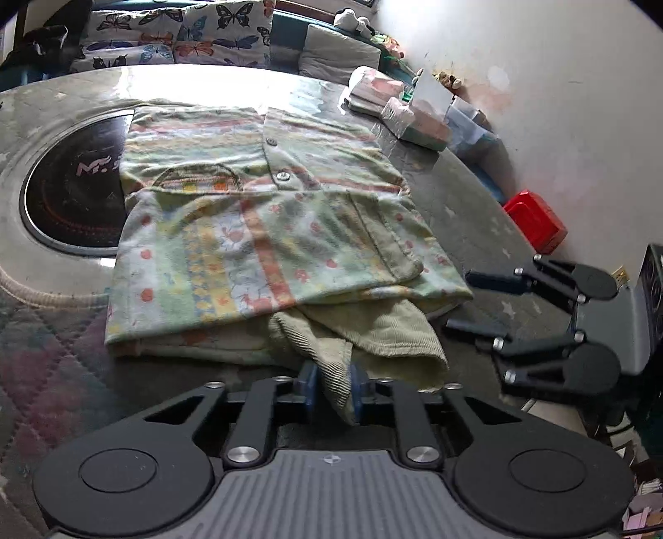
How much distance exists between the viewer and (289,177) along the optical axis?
0.281 m

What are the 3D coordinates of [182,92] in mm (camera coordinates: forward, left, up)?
(337, 219, 291)

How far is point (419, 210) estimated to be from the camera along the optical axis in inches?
14.33

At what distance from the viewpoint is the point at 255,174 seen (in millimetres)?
276

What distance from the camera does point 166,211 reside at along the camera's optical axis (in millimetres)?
200

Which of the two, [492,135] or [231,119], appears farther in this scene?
[492,135]

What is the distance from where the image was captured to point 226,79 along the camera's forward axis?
1.340ft

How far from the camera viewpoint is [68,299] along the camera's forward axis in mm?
143

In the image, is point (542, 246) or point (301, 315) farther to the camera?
point (542, 246)

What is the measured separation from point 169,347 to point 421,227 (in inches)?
10.34

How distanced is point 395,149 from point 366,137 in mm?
70

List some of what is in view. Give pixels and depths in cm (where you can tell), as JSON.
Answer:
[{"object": "pastel patterned shirt", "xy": [257, 216], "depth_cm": 22.3}, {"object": "dark round cooktop", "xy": [70, 194]}, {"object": "red box", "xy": [534, 226], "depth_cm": 122.8}, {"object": "butterfly-print sofa", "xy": [178, 37]}]

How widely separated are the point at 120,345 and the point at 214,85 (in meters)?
0.437

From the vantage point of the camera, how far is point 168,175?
230 millimetres

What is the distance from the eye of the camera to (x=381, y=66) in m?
1.875

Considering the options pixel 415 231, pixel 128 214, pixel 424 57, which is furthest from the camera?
pixel 424 57

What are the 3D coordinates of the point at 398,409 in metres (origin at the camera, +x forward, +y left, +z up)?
(0.082, -0.019, -0.033)

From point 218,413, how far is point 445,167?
22.38 inches
